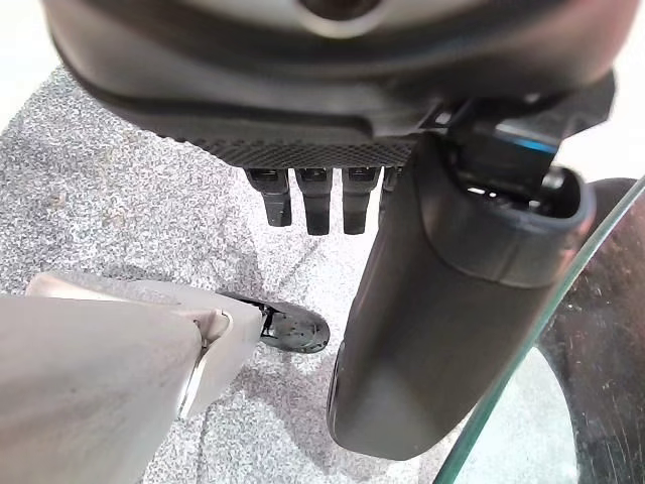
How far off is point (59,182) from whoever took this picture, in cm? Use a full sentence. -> The camera is separated from point (59,182) by 43.8 cm.
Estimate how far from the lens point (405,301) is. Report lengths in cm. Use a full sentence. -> From where the picture was taken, point (405,301) is about 6.0 cm away.
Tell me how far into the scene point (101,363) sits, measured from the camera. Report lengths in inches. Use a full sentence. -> In camera coordinates, point (101,363) has a depth of 3.8 in.
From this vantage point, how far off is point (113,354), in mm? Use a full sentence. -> Point (113,354) appears at a camera distance of 102 mm.
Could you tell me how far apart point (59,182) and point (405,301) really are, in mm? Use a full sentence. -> The estimated distance from point (405,301) to point (59,182) is 569 mm.
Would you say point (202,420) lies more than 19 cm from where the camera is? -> yes
